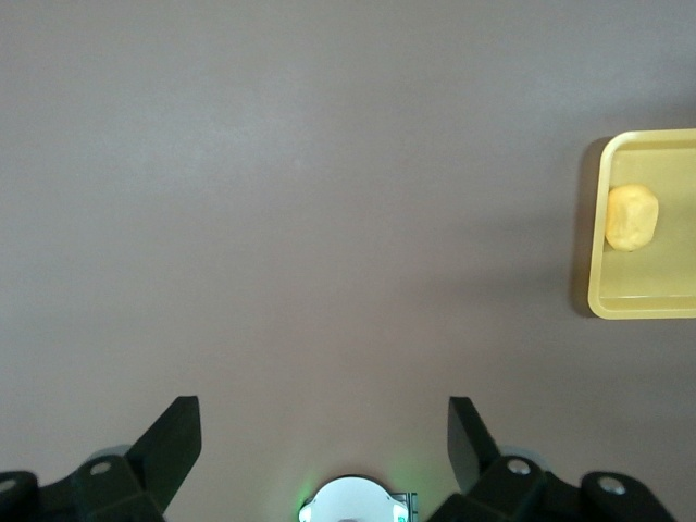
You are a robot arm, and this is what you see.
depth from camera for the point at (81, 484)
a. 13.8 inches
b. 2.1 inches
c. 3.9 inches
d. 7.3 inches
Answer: c
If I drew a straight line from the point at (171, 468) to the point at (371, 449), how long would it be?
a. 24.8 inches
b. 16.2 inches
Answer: a
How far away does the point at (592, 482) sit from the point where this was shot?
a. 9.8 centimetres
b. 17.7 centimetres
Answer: a
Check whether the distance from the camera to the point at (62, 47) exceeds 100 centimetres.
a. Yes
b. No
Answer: b
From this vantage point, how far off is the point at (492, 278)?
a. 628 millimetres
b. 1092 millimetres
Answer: a
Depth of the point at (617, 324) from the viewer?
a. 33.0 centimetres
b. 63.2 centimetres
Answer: b
